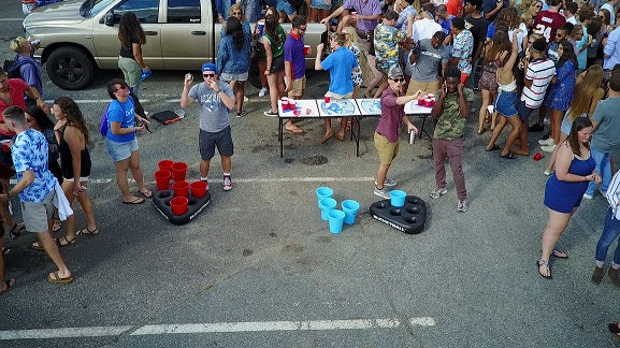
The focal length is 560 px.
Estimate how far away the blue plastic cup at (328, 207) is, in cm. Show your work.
Endpoints: (325, 197), (325, 221)
Physical size ≈ 27.3 cm
Size in the image = 221 − 197 = 24 px
Distance from the camera = focal length × physical size / size in the image = 560 × 27.3 / 24 = 637.0 cm
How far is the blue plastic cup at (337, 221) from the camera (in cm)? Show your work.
Endpoints: (336, 209), (336, 234)
Physical size ≈ 27.7 cm
Size in the image = 234 − 209 = 25 px
Distance from the camera = focal length × physical size / size in the image = 560 × 27.7 / 25 = 620.5 cm
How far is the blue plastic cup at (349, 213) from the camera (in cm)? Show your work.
Endpoints: (350, 199), (350, 225)
Physical size ≈ 29.7 cm
Size in the image = 225 − 199 = 26 px
Distance from the camera = focal length × physical size / size in the image = 560 × 29.7 / 26 = 639.7 cm
